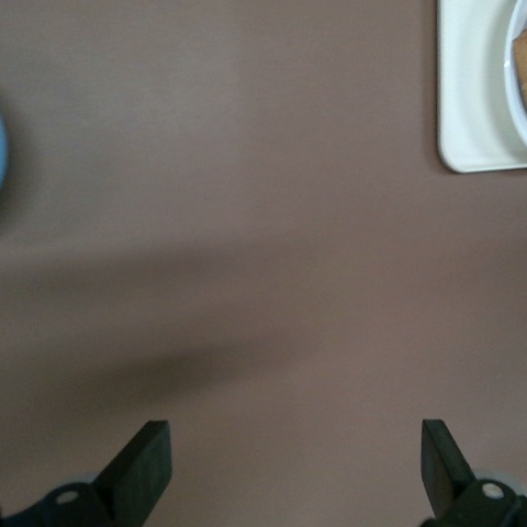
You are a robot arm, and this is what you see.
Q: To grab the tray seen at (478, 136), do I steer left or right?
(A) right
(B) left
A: A
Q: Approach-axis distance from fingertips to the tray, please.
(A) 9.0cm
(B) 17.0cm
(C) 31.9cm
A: C
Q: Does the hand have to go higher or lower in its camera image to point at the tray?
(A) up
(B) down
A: A
